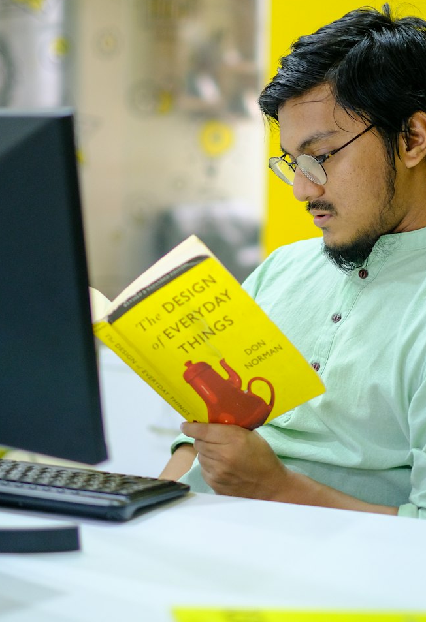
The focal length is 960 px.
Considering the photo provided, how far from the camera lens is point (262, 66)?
12.9 feet

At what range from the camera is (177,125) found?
4062 millimetres

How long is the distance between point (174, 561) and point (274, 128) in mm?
1114

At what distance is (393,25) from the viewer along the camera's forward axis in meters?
1.68

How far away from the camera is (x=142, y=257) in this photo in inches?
165

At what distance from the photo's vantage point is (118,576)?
1.00 m

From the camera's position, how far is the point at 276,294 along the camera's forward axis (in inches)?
71.5

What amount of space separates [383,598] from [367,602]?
0.02m

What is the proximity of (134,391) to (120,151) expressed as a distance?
5.71ft

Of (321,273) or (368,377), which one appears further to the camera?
(321,273)

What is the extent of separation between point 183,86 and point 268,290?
2.38 metres

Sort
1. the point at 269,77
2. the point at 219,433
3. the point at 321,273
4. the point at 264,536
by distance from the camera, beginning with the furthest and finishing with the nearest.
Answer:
the point at 269,77 → the point at 321,273 → the point at 219,433 → the point at 264,536

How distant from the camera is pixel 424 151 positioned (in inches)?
63.8

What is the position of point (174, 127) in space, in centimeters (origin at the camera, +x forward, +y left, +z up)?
(407, 16, 78)

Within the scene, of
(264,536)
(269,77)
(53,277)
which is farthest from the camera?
(269,77)

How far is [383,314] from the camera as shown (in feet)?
5.11

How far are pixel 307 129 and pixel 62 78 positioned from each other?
280cm

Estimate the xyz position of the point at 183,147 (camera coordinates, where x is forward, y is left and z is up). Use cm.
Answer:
(406, 13, 69)

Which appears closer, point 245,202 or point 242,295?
point 242,295

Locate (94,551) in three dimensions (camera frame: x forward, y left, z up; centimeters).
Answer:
(107, 13, -27)

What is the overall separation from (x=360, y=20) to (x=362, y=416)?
704 millimetres

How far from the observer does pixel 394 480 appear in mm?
1492

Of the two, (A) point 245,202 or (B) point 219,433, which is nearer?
(B) point 219,433
